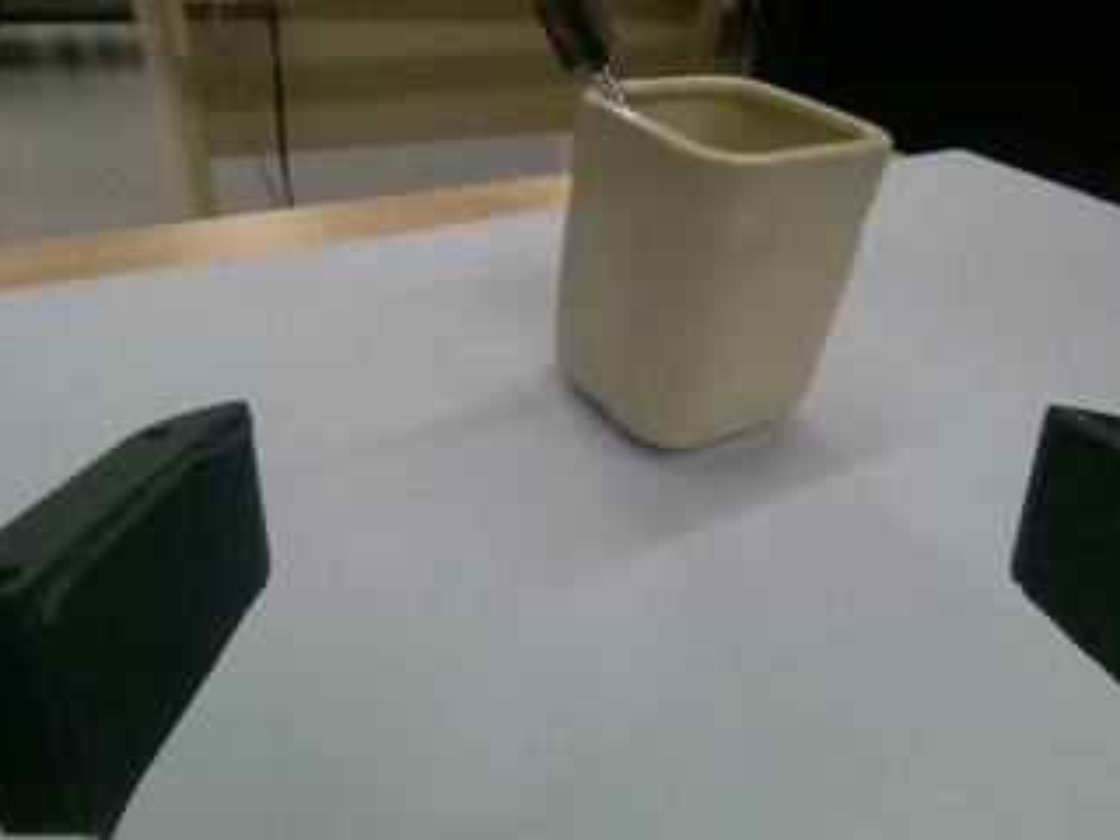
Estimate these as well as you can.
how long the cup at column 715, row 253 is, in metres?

About 0.135 metres

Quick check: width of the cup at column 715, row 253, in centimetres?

About 9.6 centimetres

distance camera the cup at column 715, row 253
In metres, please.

About 0.218 metres

